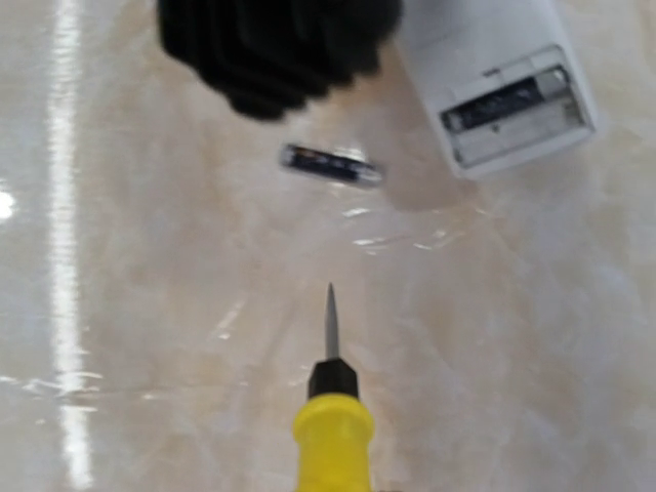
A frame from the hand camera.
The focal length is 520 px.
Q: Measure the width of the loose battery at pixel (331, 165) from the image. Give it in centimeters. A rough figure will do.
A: 1 centimeter
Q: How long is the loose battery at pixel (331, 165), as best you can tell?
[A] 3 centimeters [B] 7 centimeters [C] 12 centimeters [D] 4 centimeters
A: [D] 4 centimeters
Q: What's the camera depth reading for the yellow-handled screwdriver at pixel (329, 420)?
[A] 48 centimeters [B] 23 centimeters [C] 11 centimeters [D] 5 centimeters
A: [C] 11 centimeters
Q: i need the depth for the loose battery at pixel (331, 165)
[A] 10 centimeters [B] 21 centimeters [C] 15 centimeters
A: [B] 21 centimeters
